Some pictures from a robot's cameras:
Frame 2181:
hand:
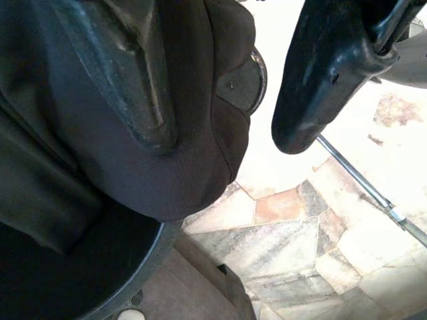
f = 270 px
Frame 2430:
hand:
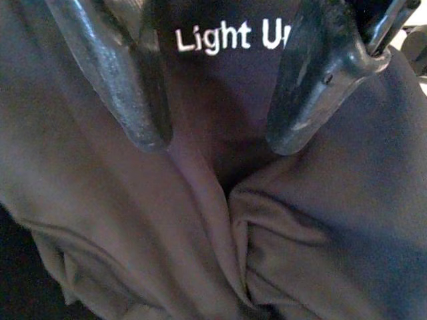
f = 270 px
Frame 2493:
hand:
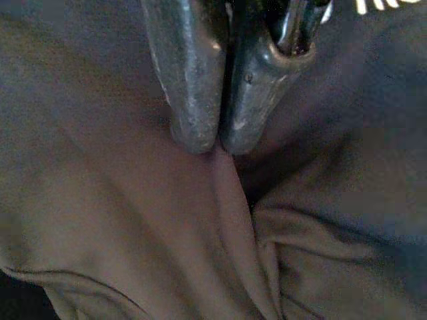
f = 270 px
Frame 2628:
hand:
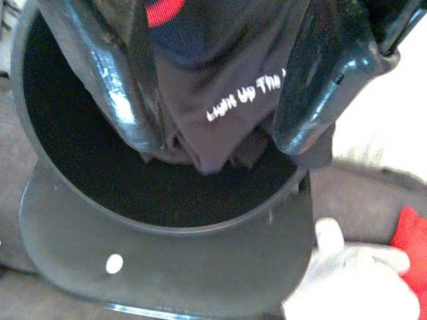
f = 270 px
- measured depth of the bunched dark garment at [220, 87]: 0.250 m
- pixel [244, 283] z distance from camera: 0.346 m
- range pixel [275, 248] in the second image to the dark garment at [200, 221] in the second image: 0.040 m
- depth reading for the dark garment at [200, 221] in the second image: 0.130 m
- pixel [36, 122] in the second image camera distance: 0.106 m
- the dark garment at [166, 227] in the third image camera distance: 0.116 m
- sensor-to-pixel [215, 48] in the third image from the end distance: 0.117 m
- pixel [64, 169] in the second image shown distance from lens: 0.113 m
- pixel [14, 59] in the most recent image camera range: 0.211 m
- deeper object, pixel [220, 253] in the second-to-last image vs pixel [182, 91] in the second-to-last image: Pixel [220, 253] in the second-to-last image
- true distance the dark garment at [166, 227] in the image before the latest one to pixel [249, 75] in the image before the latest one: 0.079 m
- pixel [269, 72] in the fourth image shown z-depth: 0.240 m
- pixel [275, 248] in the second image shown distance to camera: 0.131 m
